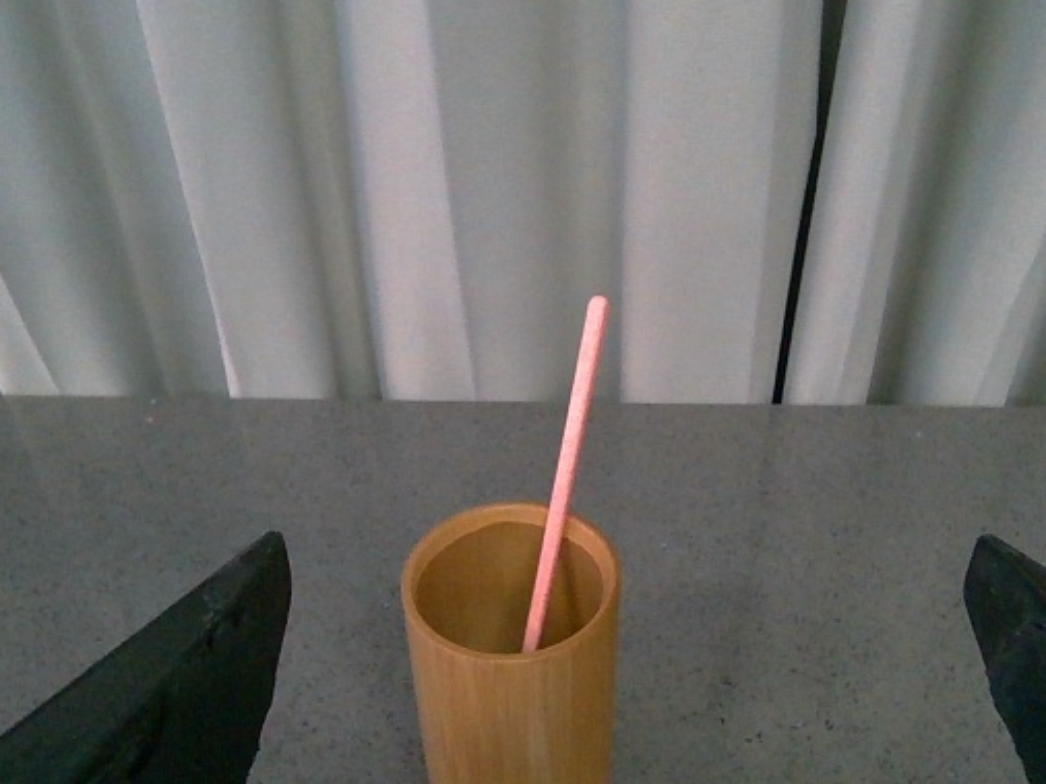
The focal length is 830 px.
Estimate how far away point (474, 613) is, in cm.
34.9
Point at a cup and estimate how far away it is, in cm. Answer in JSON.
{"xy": [513, 725], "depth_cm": 28.7}
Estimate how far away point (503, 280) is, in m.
0.604
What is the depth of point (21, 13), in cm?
53.9
